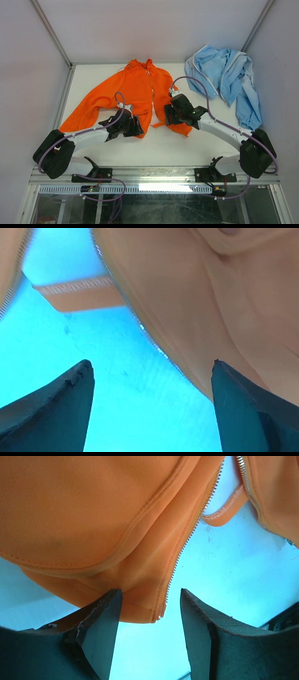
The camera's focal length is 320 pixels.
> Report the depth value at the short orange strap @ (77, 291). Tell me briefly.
Roughly 22.3 centimetres from the viewpoint.
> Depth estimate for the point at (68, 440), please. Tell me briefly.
Looks like 10.7 centimetres.
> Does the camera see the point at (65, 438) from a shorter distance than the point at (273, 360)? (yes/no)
yes
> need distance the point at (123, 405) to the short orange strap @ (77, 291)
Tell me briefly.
I'd say 9.4 centimetres.
